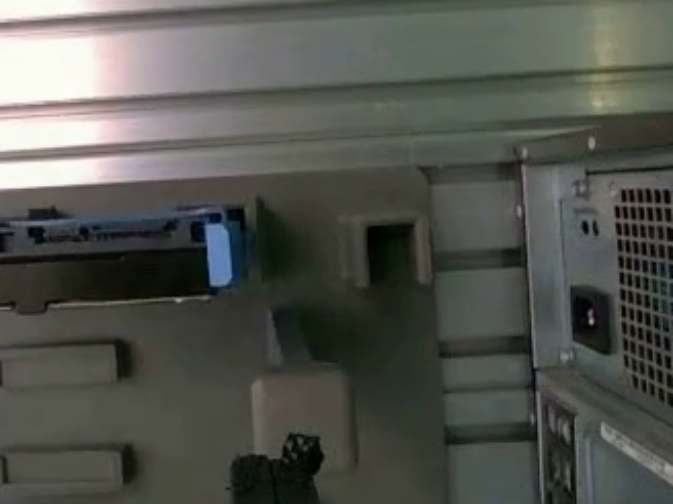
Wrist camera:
Give me the range from the camera to the spot at pixel [70, 248]. I need it in inches. Answer in a sentence. The camera is separated from the spot at pixel [70, 248] by 9 inches.
So how far away from us is the disk @ [50, 257] in this picture? I need it in inches. Answer in a sentence. The camera sees the disk @ [50, 257] at a depth of 8 inches.
Which is at less depth: the spot at pixel [124, 238] or the spot at pixel [639, 404]? Answer in a sentence. The spot at pixel [124, 238] and the spot at pixel [639, 404] differ in depth, and the closer of them is the spot at pixel [124, 238].
From this vantage point, how far off is the spot at pixel [76, 476]? I need it in inches. Answer in a sentence. The camera is separated from the spot at pixel [76, 476] by 14 inches.
Find the distance between the spot at pixel [360, 52] and the camera. I need it in inches. Answer in a sentence. The range from the camera to the spot at pixel [360, 52] is 15 inches.
Give the depth of the spot at pixel [392, 488] relative to the camera. I need it in inches. Answer in a sentence. The camera is separated from the spot at pixel [392, 488] by 15 inches.
Tell me how far into the scene the spot at pixel [241, 58] sits, measured from the camera. I need it in inches. Answer in a sentence. Looking through the camera, the spot at pixel [241, 58] is about 14 inches away.
